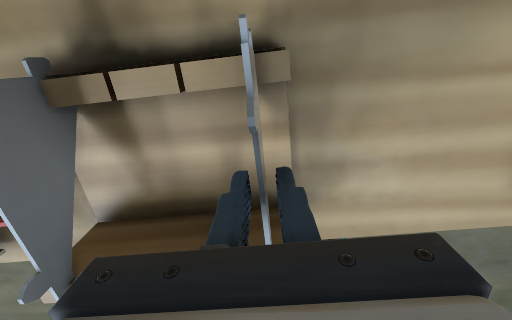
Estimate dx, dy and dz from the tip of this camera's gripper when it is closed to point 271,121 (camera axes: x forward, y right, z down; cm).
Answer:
(3.2, 0.8, -4.7)

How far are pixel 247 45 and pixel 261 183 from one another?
6.6cm

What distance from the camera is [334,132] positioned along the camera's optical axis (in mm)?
204

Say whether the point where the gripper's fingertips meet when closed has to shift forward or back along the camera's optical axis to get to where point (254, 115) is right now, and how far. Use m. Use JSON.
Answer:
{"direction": "back", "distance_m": 0.067}

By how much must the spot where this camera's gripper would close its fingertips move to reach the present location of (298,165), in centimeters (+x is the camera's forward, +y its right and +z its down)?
(5.4, 3.4, -1.0)

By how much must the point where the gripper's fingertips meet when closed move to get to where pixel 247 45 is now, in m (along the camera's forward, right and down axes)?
(-0.064, -0.009, -0.063)

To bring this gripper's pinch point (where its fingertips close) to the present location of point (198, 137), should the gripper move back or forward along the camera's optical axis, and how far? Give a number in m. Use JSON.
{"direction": "forward", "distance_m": 0.039}

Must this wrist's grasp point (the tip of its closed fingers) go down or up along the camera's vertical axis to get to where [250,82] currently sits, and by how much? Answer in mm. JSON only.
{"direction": "up", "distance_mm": 50}

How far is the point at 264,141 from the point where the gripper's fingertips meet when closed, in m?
0.050

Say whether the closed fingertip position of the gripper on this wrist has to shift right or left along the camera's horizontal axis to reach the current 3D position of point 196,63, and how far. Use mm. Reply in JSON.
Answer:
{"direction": "left", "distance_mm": 45}

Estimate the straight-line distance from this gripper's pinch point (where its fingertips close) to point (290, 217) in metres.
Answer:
0.059

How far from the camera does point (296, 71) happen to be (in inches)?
7.30

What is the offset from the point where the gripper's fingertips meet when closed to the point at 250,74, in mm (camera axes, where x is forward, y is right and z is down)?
(-59, -7, -53)

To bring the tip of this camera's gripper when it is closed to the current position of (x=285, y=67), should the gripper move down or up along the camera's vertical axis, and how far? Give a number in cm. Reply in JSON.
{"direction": "up", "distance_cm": 7.6}

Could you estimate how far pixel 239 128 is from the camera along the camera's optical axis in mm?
198

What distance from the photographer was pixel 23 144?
0.150 meters

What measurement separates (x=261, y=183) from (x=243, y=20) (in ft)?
0.252

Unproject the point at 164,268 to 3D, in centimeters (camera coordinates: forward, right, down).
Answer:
(7.0, -2.7, 3.2)

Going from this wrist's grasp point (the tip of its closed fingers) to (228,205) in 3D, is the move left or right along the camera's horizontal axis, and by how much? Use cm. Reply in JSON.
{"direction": "left", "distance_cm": 1.9}
